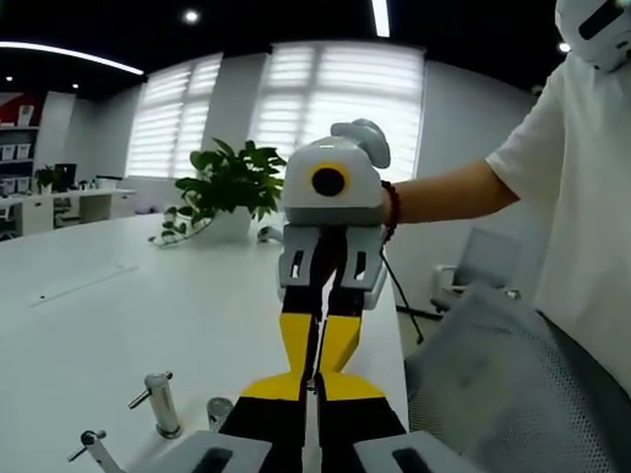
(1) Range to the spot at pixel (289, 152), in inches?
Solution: roughly 102 inches
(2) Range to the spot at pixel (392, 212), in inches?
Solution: roughly 10 inches
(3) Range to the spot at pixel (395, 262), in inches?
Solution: roughly 95 inches
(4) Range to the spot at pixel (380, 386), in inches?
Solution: roughly 11 inches
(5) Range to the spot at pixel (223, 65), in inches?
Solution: roughly 105 inches
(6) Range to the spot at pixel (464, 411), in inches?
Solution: roughly 8 inches
